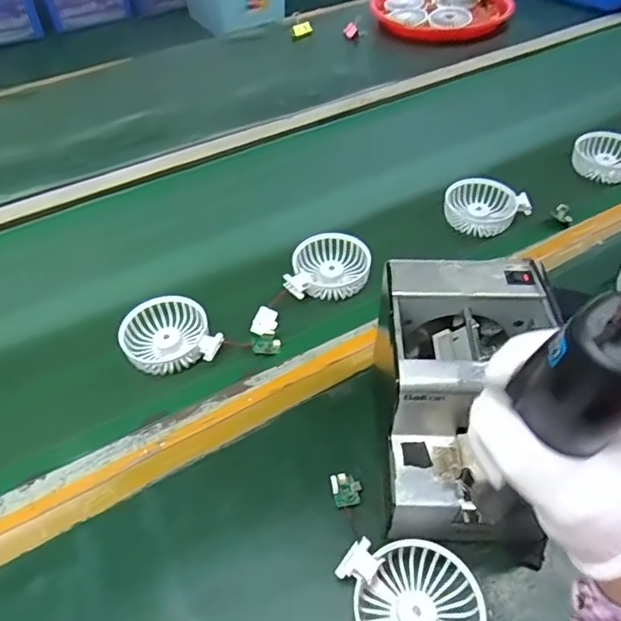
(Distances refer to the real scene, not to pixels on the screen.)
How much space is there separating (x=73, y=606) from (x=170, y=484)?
11.2 centimetres

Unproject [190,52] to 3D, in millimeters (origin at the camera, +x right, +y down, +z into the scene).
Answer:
(-230, -497, 1041)

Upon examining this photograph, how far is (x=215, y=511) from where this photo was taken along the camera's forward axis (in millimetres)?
462

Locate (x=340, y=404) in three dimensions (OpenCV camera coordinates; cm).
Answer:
(2.9, 9.1, 52.7)

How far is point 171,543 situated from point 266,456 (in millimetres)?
106

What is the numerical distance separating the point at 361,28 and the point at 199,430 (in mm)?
874

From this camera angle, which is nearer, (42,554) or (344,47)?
(42,554)

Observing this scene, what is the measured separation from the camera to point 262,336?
57.4cm

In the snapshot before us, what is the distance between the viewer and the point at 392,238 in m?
0.848

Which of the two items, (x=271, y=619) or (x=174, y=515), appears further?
(x=174, y=515)

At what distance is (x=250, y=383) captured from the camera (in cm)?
54.5

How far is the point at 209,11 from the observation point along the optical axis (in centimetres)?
245.9

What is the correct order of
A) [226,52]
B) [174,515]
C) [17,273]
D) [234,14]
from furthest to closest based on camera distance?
[234,14] > [226,52] > [17,273] > [174,515]

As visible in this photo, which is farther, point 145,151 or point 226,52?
point 226,52

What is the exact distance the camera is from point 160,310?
0.587 meters

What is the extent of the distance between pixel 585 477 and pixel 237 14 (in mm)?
2581

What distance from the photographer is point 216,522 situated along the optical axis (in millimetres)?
457

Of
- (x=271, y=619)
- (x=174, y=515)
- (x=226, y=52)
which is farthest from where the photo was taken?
(x=226, y=52)

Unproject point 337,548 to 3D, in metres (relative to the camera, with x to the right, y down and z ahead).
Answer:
(0.022, 0.189, 0.430)

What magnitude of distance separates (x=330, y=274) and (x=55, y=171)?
1.615 feet

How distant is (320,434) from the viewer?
50.8 centimetres

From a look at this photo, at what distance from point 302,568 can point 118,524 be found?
0.160 meters

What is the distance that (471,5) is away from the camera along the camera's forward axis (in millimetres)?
1042
